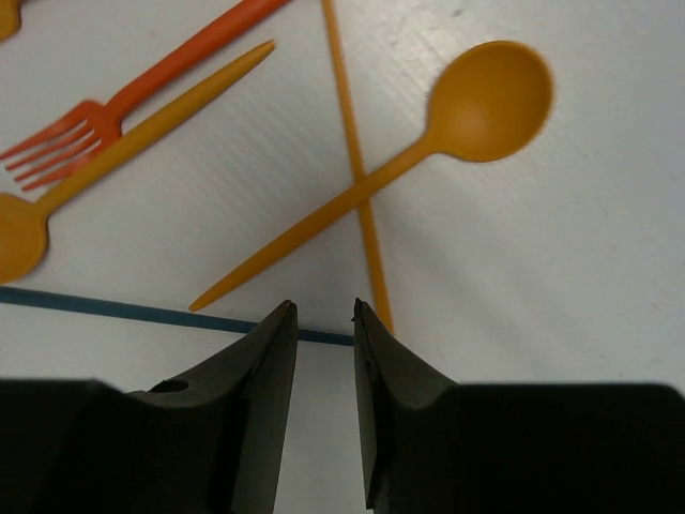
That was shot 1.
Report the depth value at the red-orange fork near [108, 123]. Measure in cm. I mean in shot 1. 17.6
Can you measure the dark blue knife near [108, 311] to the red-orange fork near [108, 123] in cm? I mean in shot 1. 9.1
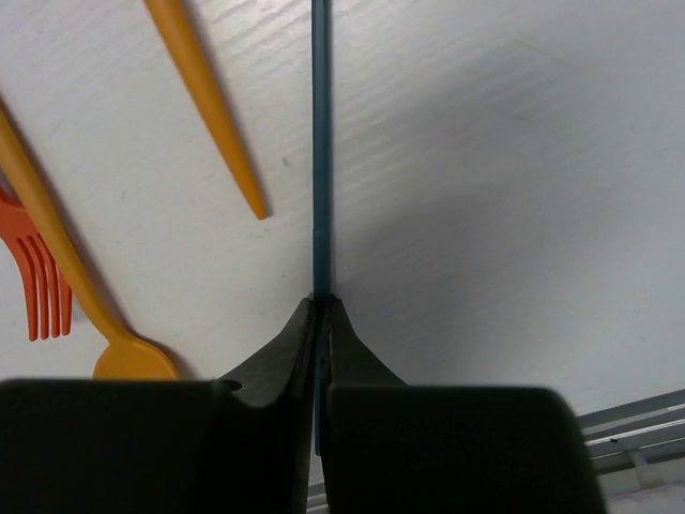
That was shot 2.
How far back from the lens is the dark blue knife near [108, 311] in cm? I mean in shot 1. 20.8
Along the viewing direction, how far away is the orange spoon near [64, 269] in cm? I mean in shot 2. 14.6
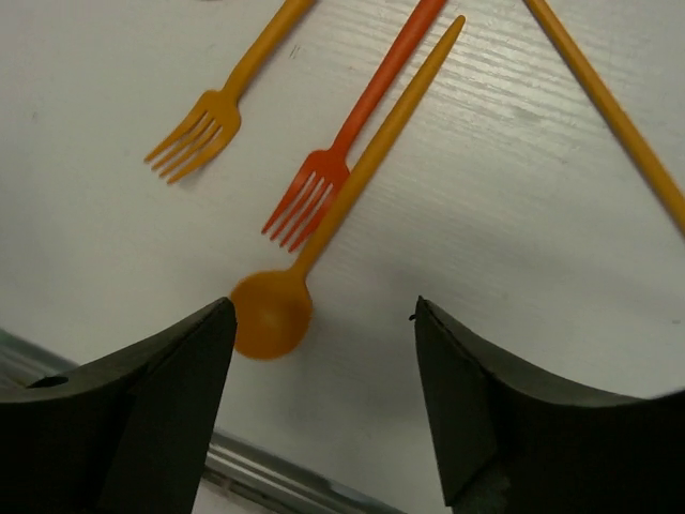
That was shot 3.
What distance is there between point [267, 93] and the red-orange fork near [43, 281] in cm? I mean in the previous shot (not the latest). 10.8
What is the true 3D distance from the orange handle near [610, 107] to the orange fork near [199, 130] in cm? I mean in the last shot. 17.5
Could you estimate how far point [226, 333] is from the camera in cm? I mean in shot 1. 20.7
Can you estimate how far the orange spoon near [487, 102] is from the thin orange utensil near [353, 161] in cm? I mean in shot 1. 5.6
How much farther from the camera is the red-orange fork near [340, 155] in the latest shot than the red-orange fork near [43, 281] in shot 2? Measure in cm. 3.7
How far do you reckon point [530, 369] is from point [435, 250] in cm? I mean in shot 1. 7.6
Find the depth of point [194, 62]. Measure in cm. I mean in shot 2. 11.1
